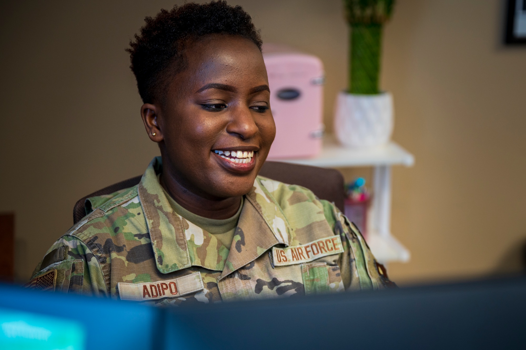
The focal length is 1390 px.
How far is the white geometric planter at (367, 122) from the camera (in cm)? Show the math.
Edge pixels: (334, 119), (393, 119)
True size ≈ 11.1 cm
Size in pixels = 393 - 334 = 59 px
Distance from the camera = focal length × true size / size in pixels = 1390 × 11.1 / 59 = 261.5 cm
